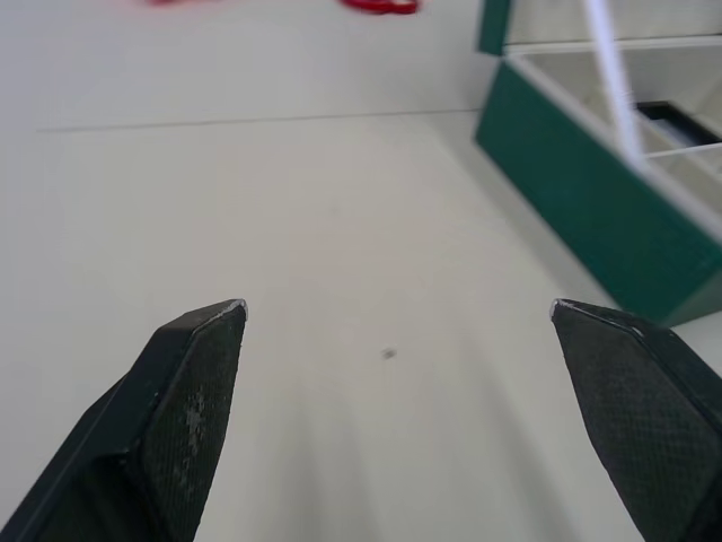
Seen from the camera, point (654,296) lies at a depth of 19 cm.
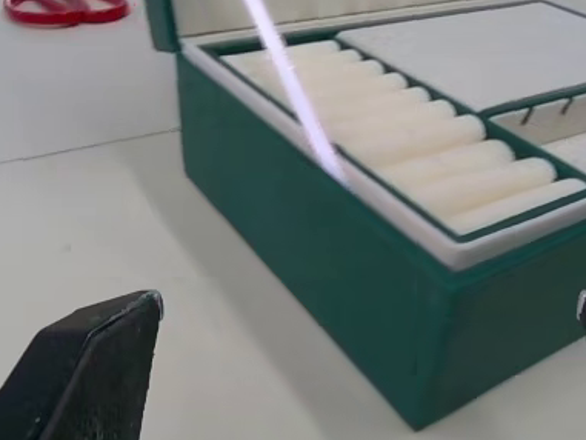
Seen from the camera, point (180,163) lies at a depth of 30 cm.
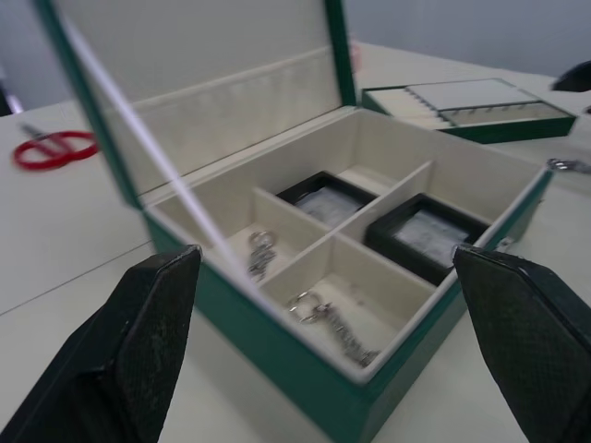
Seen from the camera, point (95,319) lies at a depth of 6 cm.
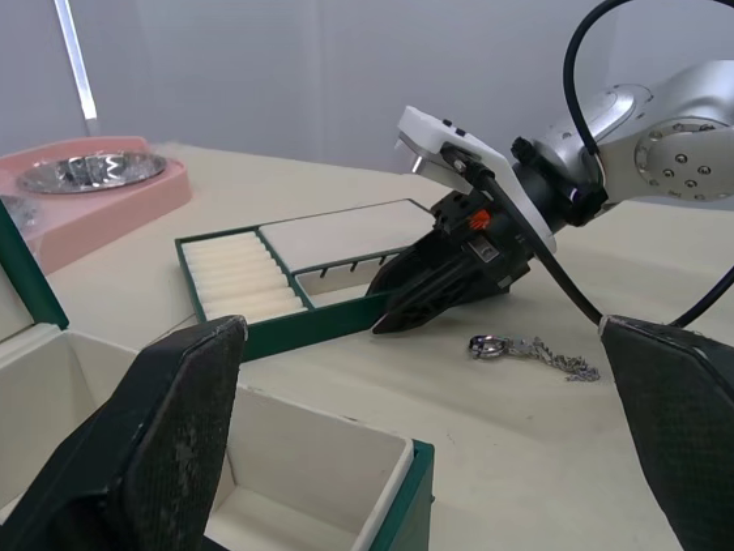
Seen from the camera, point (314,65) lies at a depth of 88 cm.
